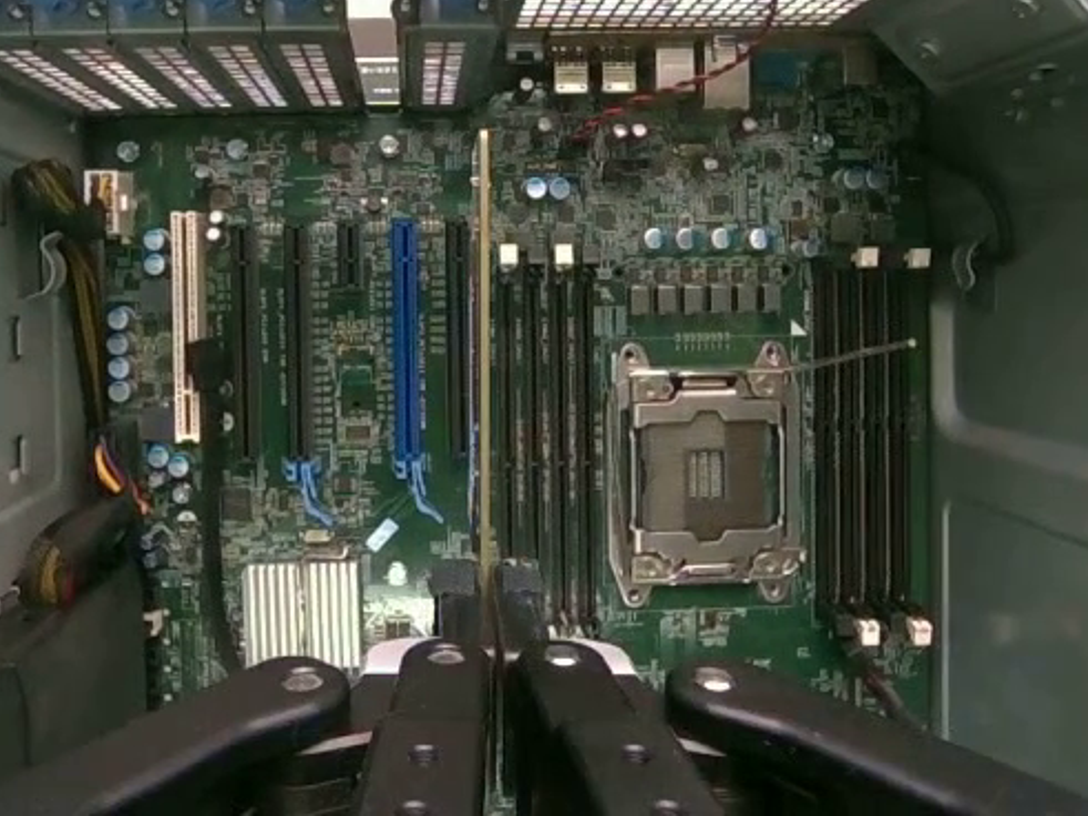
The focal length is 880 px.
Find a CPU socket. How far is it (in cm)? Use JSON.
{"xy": [701, 440], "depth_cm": 33.9}
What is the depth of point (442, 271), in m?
0.34
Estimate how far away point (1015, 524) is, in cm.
30.0
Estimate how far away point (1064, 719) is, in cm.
27.9
